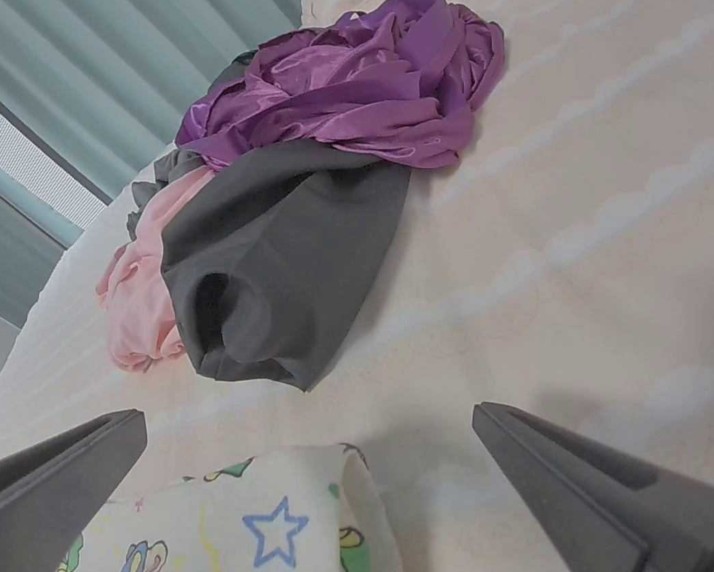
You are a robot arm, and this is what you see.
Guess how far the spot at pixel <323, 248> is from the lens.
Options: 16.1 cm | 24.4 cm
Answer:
16.1 cm
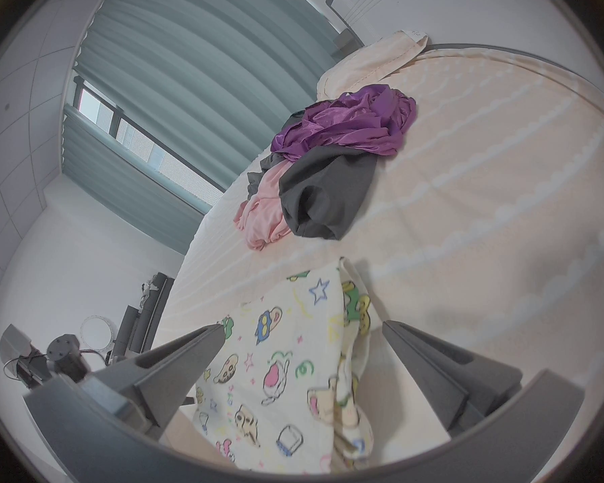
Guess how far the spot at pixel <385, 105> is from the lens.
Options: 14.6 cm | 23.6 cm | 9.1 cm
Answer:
23.6 cm
